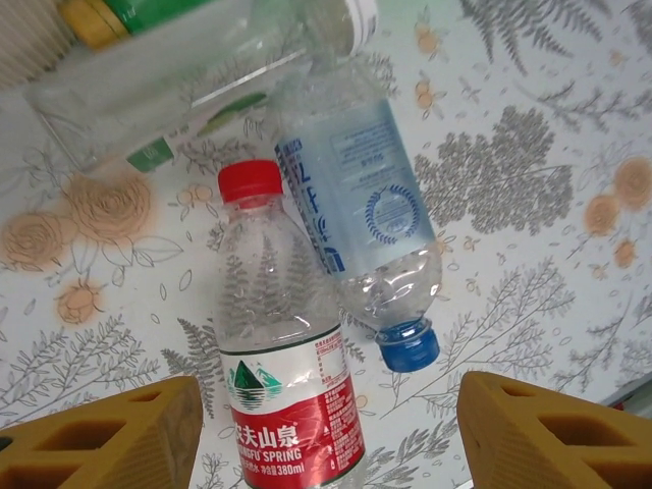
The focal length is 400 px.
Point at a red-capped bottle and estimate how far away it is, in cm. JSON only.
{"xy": [277, 347], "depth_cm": 17.5}
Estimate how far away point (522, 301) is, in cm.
28.3
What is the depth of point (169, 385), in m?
0.085
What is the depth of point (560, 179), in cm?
28.8
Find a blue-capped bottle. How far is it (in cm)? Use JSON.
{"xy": [357, 218], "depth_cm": 19.1}
